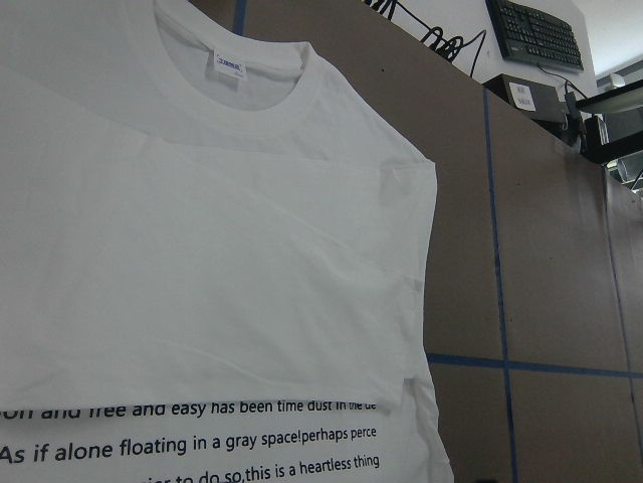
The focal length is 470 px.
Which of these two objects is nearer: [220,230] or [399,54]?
[220,230]

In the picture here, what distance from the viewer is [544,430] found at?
1.972 feet

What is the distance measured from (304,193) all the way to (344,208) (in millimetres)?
47

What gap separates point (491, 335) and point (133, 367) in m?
0.427

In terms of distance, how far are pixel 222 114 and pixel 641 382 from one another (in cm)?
88.2

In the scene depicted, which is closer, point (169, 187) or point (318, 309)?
point (169, 187)

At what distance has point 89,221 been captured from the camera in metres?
0.303

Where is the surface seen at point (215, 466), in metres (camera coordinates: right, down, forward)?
(-0.073, 0.152, 0.319)

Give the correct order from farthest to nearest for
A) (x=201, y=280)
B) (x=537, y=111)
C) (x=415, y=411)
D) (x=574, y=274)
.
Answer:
1. (x=537, y=111)
2. (x=574, y=274)
3. (x=415, y=411)
4. (x=201, y=280)

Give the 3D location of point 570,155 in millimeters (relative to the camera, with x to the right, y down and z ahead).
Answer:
(458, -164, 862)

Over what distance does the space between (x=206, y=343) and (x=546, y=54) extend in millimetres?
1148

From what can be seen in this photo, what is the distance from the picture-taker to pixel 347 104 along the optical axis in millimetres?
493

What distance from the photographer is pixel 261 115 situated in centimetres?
41.6

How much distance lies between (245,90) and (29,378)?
276 mm

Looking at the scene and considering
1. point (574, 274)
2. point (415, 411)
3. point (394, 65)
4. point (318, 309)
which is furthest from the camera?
point (574, 274)

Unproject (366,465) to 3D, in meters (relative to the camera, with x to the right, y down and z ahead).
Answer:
(0.038, 0.189, 0.400)

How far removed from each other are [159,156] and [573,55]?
1293 mm

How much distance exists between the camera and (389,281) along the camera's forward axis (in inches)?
18.46

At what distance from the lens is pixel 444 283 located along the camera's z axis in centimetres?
53.4

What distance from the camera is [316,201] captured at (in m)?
0.434

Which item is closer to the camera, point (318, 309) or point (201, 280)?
point (201, 280)

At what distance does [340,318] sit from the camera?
41.8cm

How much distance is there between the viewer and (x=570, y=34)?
1.286 meters
